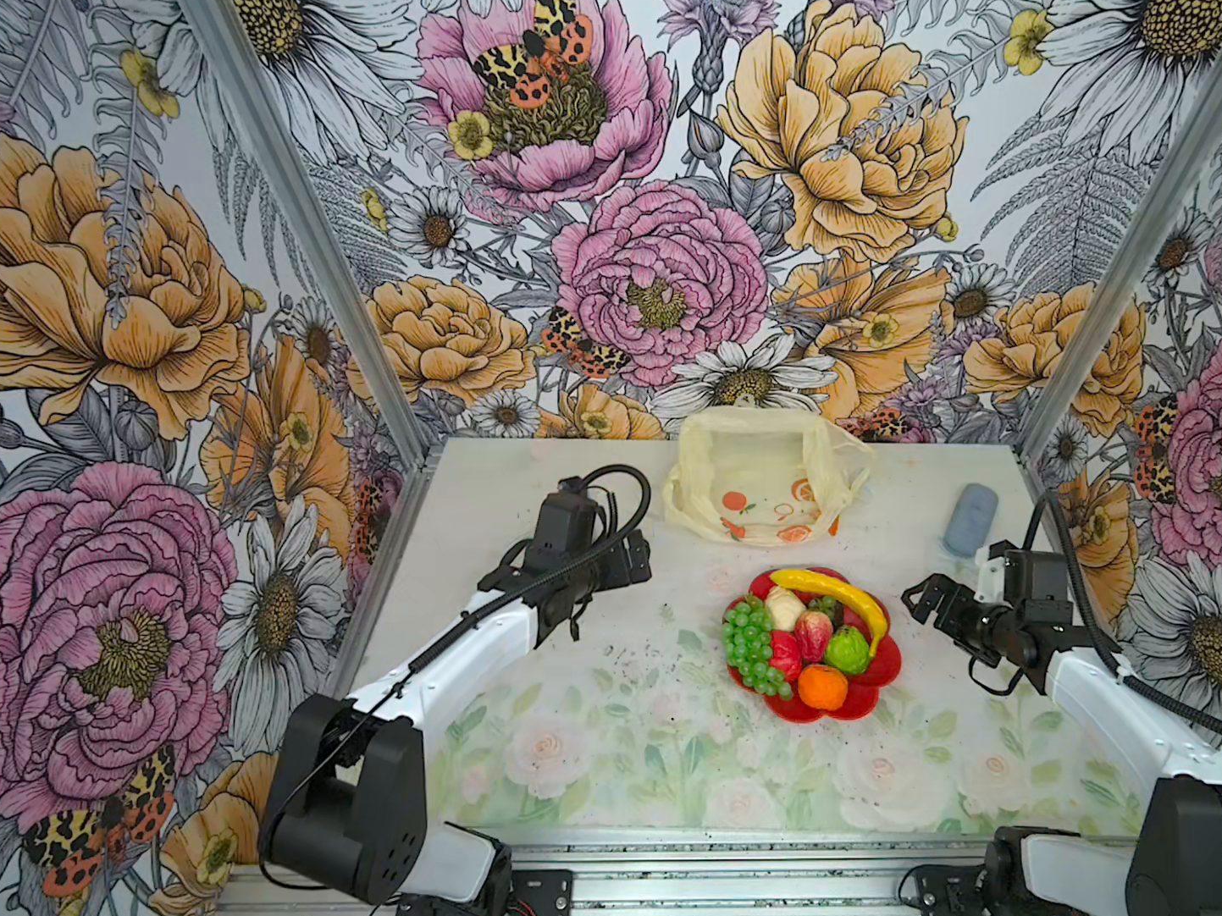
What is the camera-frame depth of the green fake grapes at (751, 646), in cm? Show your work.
Actual span ≈ 13.6 cm
Edge pixels: (738, 599), (764, 693)
Apparent span = √((764 - 738)² + (693 - 599)²) = 98 px
Focal length ≈ 640 px
Distance = focal length · actual span / apparent span = 640 · 13.6 / 98 = 88.8 cm
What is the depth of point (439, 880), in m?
0.574
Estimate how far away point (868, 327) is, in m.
1.077
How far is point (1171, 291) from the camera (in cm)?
91.5
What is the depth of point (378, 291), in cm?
102.4
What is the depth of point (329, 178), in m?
0.891
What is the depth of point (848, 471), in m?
1.170
